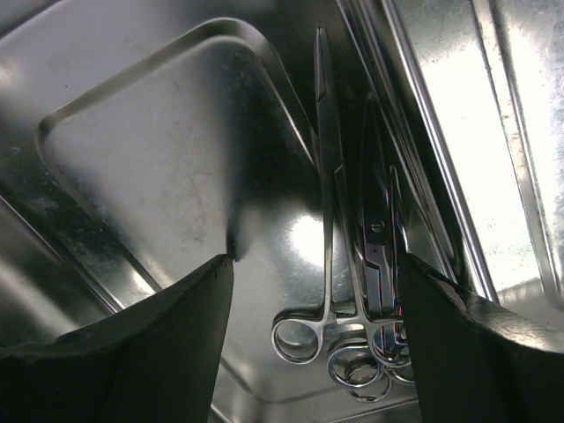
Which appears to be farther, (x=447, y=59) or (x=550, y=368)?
(x=447, y=59)

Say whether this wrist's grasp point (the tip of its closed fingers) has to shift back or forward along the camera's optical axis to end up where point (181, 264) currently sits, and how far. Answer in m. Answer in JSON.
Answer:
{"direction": "forward", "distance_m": 0.021}

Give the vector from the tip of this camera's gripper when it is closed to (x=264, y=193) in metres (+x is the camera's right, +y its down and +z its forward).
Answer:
(-0.019, -0.026, -0.001)

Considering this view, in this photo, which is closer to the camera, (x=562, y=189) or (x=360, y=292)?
(x=562, y=189)

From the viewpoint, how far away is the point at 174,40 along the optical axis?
4.92 inches

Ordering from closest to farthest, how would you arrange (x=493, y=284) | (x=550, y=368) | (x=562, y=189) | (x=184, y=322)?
1. (x=550, y=368)
2. (x=184, y=322)
3. (x=562, y=189)
4. (x=493, y=284)

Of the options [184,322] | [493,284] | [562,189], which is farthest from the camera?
[493,284]

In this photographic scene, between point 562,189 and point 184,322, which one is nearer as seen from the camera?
point 184,322

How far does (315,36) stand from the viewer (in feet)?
0.390

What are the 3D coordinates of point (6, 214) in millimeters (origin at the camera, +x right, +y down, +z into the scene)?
(-109, 1, 162)

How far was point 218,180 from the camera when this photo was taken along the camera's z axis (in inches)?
5.80

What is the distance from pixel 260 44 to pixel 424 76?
0.053 metres

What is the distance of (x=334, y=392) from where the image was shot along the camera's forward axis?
7.96 inches

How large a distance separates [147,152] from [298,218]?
0.201ft

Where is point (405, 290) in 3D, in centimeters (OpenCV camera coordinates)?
(4.3, 2.7, 12.9)

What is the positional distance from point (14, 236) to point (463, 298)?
0.169 m

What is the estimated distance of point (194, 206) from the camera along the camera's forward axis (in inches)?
6.07

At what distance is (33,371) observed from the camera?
4.8 cm

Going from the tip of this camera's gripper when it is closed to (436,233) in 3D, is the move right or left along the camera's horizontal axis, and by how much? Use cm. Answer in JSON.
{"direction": "right", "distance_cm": 4.7}

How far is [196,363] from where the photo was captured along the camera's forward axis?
105 mm

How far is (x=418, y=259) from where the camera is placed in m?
0.128

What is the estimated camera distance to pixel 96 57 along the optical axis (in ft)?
0.428

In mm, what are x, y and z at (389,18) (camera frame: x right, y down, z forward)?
(32, -57, 110)

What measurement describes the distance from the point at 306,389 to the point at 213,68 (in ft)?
0.544

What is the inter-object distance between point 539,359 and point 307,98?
10.2 centimetres

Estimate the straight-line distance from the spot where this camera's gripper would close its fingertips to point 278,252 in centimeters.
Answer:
1.8

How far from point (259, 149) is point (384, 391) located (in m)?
0.140
